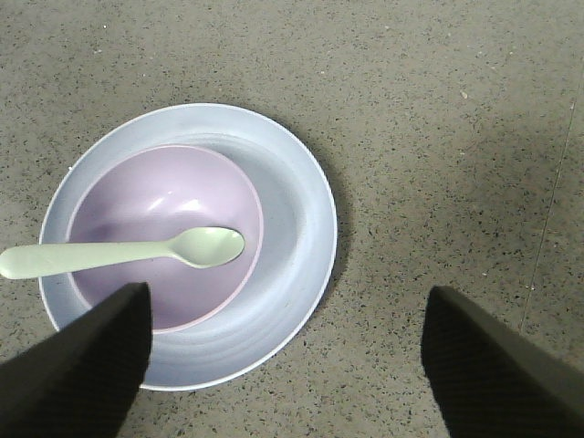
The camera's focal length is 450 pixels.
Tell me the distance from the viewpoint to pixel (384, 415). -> 30.0 cm
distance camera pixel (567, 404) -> 6.8 cm
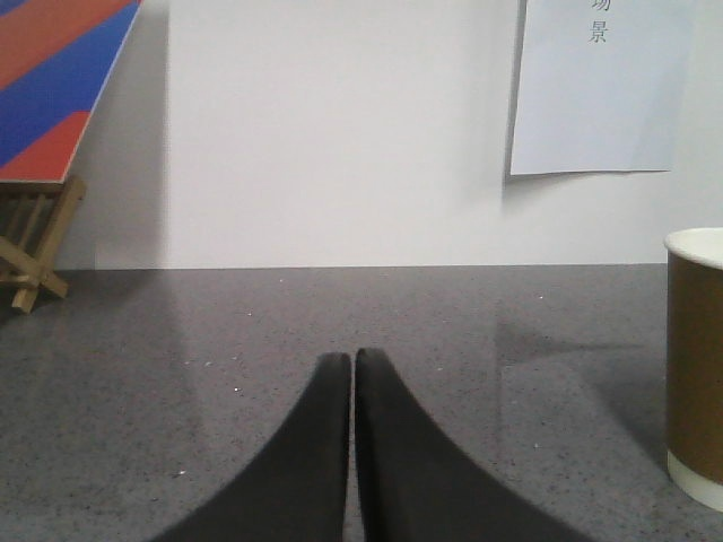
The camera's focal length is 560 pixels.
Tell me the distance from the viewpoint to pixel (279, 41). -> 65.9 cm
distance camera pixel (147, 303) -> 59.8 cm
